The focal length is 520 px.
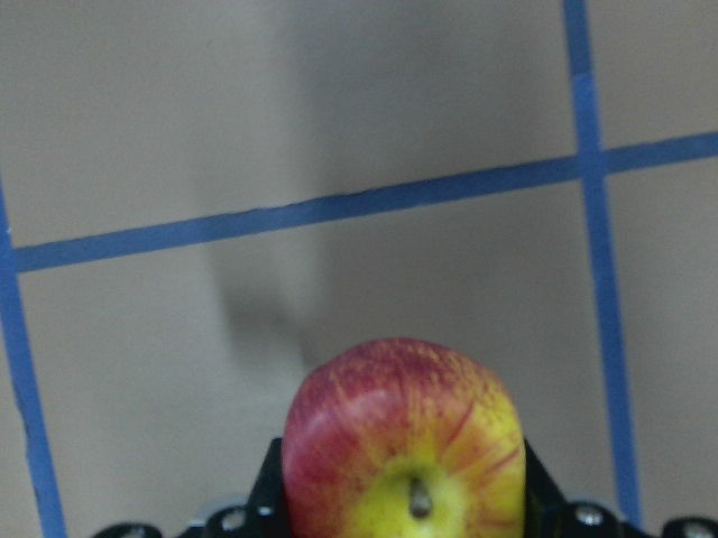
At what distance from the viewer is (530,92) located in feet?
0.676

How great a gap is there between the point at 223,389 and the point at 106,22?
151 mm

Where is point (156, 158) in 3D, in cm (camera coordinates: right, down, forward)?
(-8.2, -4.3, 20.4)

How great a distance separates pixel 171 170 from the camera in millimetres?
205

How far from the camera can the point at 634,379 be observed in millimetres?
217

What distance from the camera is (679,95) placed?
0.208 meters

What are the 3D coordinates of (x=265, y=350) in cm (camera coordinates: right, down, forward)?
(-4.0, 3.3, 21.0)

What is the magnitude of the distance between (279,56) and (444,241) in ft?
0.320

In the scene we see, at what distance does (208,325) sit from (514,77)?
157 mm

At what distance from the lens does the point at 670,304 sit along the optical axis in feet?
0.704

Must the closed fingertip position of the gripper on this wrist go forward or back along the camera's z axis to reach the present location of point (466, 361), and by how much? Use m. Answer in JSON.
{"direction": "back", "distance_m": 0.019}

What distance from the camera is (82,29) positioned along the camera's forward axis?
200mm

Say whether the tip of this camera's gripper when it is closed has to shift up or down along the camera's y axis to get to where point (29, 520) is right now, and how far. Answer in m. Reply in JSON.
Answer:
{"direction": "down", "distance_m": 0.046}

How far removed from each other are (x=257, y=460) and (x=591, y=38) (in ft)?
0.711

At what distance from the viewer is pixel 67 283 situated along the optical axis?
0.206 m

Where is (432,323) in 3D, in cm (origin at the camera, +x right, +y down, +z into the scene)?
(2.8, 2.3, 21.2)

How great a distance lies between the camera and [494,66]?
20.5 centimetres

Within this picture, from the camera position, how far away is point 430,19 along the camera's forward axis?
204 millimetres

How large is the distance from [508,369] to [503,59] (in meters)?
0.125

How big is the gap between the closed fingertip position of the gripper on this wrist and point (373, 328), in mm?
61

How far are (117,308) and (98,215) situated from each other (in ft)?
0.124

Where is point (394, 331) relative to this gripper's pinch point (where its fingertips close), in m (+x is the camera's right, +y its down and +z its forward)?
(0.001, -0.033, 0.051)
